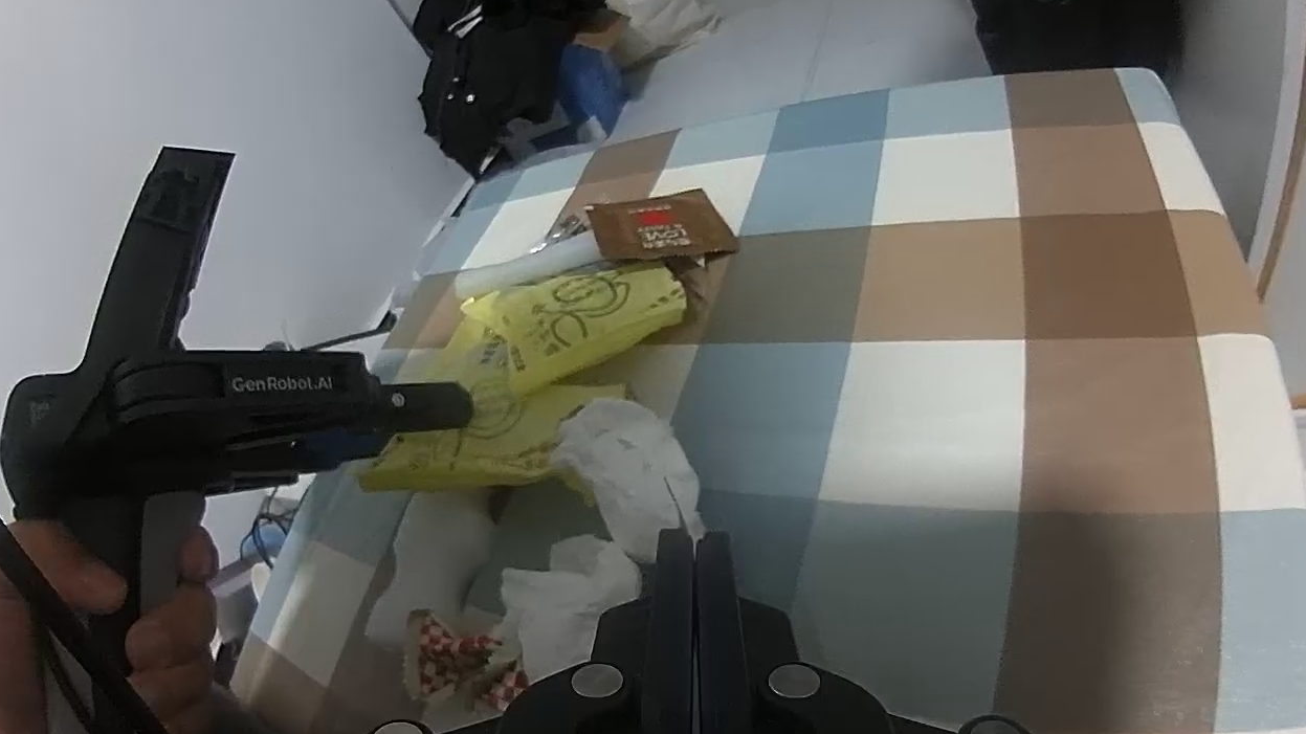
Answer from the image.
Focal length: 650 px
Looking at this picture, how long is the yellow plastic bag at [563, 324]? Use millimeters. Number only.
75
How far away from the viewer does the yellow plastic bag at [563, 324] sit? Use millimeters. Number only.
259
